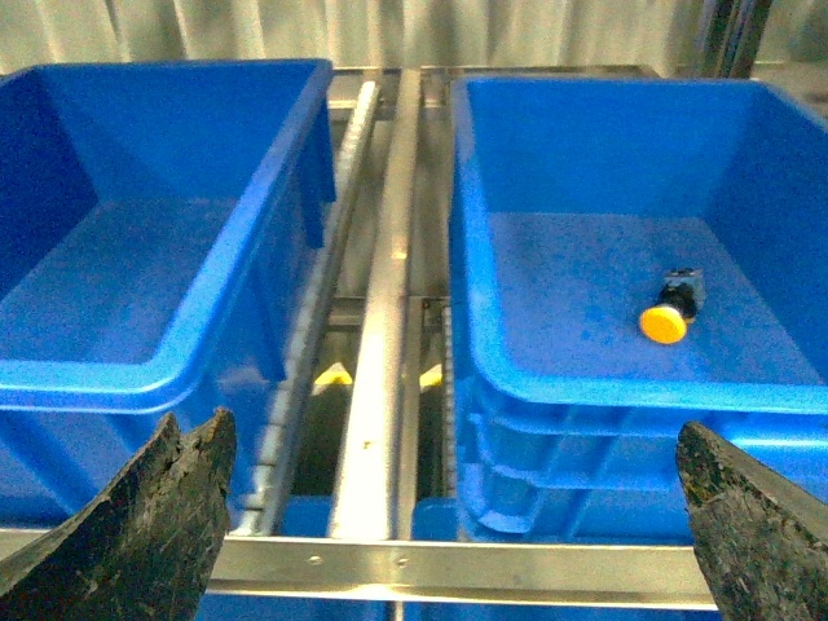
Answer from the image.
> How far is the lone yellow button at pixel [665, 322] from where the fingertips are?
0.434 m.
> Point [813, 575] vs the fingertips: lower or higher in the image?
Lower.
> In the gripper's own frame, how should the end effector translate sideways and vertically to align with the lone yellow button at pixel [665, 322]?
Right 0.222 m, down 0.171 m.
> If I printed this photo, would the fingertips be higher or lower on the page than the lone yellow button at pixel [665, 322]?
Lower.
